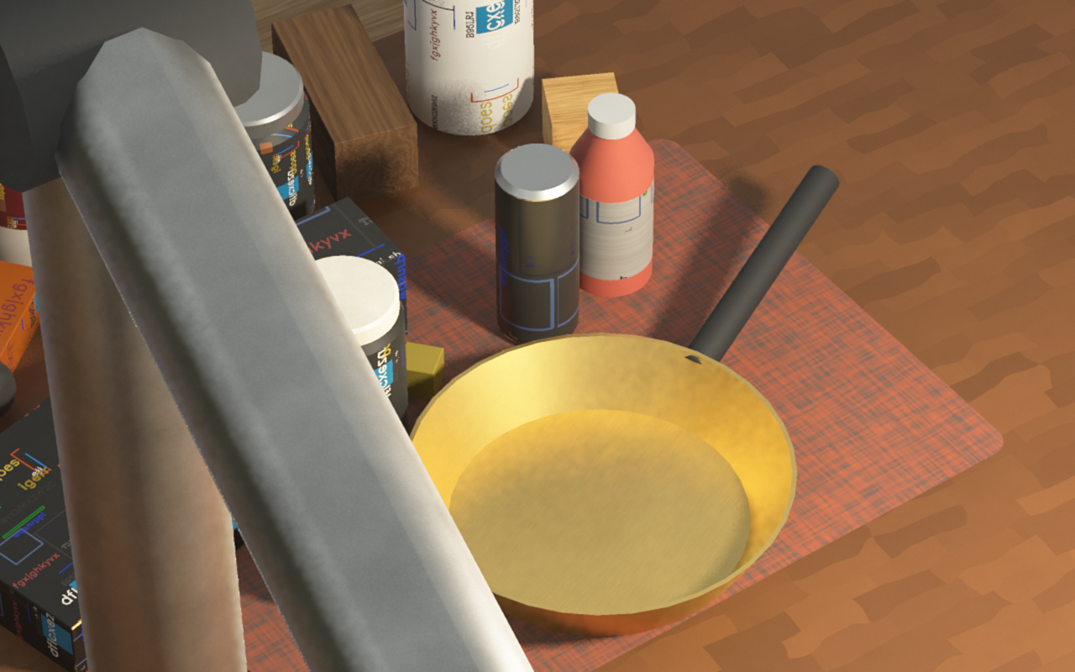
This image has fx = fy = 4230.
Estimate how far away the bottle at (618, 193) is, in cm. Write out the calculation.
Real size ≈ 4.7 cm
Edge pixels: (580, 197), (653, 191)
Size in the image = √((653 - 580)² + (197 - 191)²) = 73 px
Depth = focal length · real size / size in the image = 4230 · 4.7 / 73 = 272.3 cm
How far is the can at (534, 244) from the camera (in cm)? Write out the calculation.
Real size ≈ 5.2 cm
Edge pixels: (495, 244), (579, 244)
Size in the image = 579 - 495 = 84 px
Depth = focal length · real size / size in the image = 4230 · 5.2 / 84 = 261.9 cm
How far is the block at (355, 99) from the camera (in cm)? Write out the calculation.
Real size ≈ 6.1 cm
Edge pixels: (310, 117), (394, 85)
Size in the image = √((394 - 310)² + (117 - 85)²) = 90 px
Depth = focal length · real size / size in the image = 4230 · 6.1 / 90 = 286.7 cm
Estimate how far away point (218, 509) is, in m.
2.110
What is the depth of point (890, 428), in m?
2.661
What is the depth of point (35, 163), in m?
1.886
